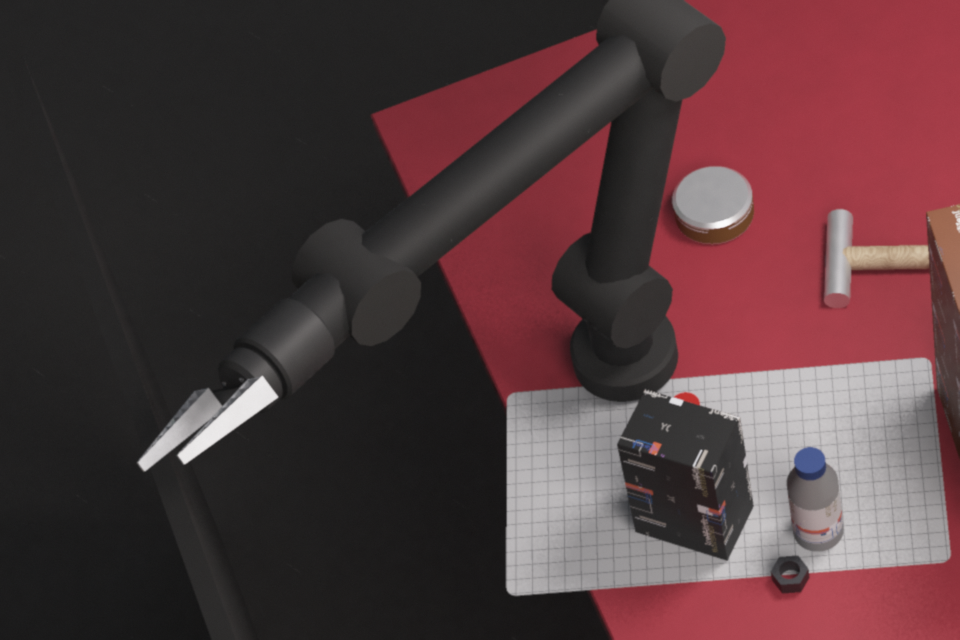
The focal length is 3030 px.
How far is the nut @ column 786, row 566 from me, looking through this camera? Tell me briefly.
The nut @ column 786, row 566 sits about 2.96 m away.
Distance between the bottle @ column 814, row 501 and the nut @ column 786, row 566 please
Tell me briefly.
Approximately 0.09 m.
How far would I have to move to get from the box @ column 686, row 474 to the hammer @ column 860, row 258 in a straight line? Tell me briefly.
approx 0.40 m
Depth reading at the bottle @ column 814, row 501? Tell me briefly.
Looks like 2.90 m.
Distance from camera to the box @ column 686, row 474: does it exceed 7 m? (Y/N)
N.
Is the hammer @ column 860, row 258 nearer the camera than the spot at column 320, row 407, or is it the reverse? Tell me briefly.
Closer: the hammer @ column 860, row 258
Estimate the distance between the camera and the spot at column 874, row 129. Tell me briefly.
3.28 m.
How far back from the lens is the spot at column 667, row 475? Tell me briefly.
I'd estimate 2.90 m.
